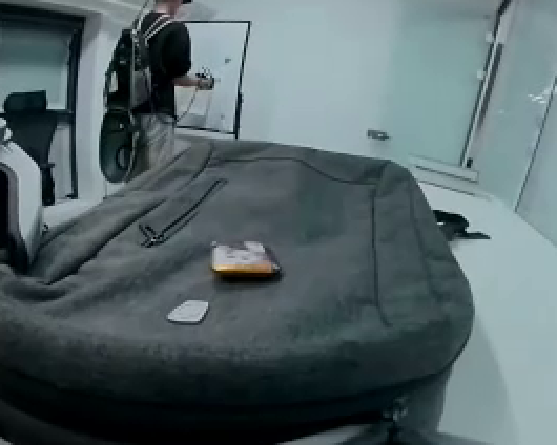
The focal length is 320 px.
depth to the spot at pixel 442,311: 5 inches
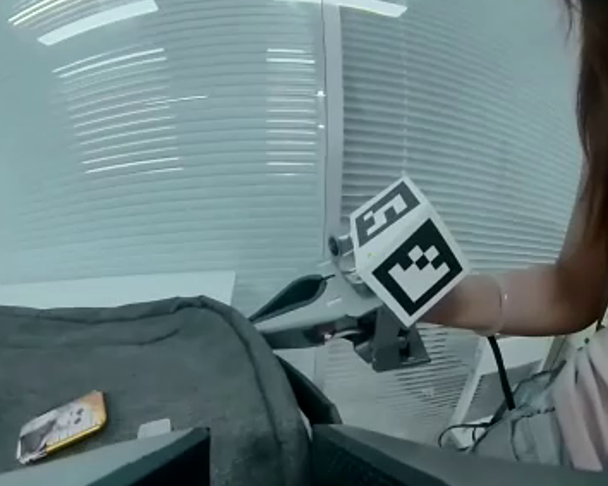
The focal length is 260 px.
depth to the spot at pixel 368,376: 27 inches
